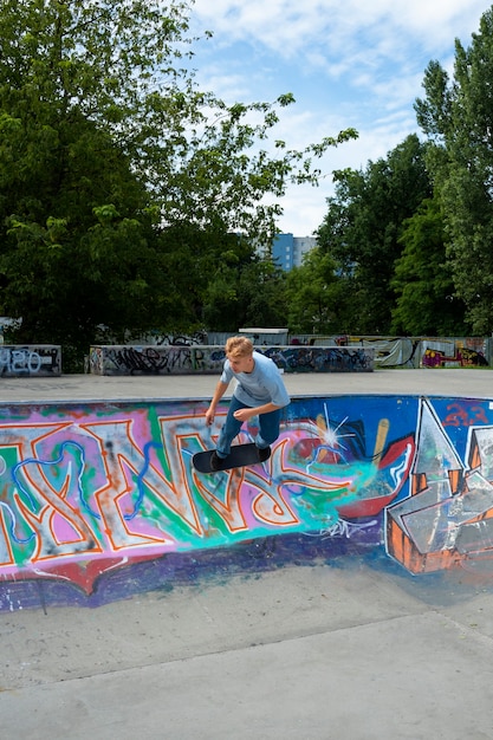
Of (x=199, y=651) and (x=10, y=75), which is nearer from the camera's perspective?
(x=199, y=651)

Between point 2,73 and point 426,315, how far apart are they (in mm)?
30772

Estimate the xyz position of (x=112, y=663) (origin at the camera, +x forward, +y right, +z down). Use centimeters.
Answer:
(357, -71, 156)

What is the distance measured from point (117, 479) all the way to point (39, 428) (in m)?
0.67

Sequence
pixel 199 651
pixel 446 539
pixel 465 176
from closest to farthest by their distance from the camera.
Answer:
1. pixel 199 651
2. pixel 446 539
3. pixel 465 176

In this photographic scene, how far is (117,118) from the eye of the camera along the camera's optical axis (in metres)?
22.4

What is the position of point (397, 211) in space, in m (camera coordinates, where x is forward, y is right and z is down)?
(47.84, 10.77, -11.32)

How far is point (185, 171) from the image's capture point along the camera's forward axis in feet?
81.9

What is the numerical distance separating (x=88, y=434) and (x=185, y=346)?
18021mm

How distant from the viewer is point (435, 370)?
2948cm

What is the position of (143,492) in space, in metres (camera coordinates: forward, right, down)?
(5.02, -0.77, 0.91)

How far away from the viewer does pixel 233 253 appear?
2433 centimetres

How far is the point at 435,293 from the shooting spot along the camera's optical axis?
43719 millimetres

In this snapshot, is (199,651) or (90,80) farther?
(90,80)

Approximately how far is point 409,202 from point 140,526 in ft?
150

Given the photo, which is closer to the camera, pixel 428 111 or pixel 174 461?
pixel 174 461

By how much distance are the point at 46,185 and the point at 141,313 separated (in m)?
5.64

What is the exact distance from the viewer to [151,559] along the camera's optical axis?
4.67 m

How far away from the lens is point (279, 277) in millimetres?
72375

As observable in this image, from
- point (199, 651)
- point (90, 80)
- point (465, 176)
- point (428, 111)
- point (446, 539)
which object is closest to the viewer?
point (199, 651)

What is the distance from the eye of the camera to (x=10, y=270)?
21578 mm

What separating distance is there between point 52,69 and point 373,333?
3344 cm

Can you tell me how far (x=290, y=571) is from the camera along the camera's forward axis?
16.0 ft
